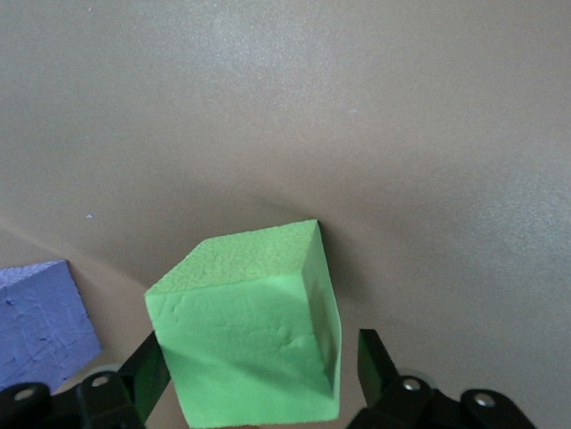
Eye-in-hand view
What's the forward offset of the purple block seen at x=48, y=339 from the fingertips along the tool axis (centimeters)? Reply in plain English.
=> In the pointing direction, the distance still to close between the jaws and the purple block seen at x=48, y=339 is 1.6 centimeters.
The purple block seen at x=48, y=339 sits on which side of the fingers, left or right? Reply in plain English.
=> To center on the purple block seen at x=48, y=339, the arm must translate left.
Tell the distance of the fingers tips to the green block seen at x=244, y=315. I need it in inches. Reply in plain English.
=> Straight-line range from the fingertips to the green block seen at x=244, y=315: 2.1 inches.
